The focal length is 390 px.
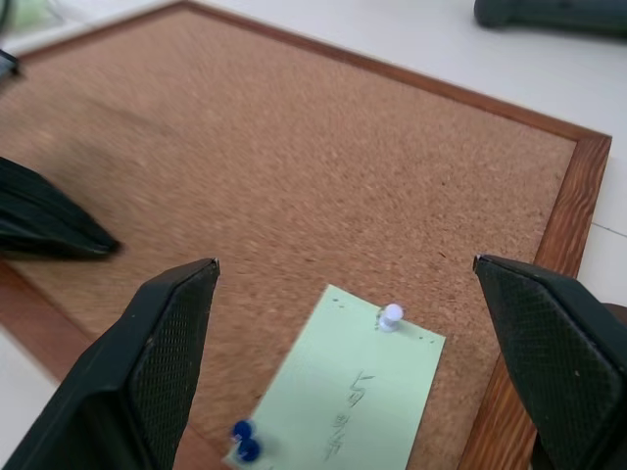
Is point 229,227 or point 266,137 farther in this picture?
point 266,137

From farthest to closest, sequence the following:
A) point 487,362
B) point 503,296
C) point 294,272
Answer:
1. point 294,272
2. point 487,362
3. point 503,296

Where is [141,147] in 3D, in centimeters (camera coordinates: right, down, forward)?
(-9.6, -5.1, 22.2)

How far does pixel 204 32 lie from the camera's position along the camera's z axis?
0.34m

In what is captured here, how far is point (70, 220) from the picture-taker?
0.532 ft

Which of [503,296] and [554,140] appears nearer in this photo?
[503,296]

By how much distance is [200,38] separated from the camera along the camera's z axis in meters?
0.33

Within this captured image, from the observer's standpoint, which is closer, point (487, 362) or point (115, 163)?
point (487, 362)

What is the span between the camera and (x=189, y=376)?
81mm

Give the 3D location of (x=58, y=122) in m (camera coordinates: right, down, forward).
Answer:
(-0.154, -0.070, 0.236)

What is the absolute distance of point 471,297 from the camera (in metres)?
0.16

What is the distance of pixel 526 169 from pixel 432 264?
0.333ft

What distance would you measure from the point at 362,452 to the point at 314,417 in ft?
0.06

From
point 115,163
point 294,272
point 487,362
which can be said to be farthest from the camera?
point 115,163

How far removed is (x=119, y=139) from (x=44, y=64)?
0.13 meters

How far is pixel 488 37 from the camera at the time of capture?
383 millimetres

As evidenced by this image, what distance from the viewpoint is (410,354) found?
5.68 inches

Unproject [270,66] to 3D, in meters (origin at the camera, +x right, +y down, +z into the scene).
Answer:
(-0.029, -0.131, 0.296)

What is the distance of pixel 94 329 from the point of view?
14.6cm

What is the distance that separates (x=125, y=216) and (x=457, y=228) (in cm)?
16.1

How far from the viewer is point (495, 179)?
0.22m

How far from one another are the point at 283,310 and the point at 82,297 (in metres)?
0.08

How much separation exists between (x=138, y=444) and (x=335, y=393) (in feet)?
0.28
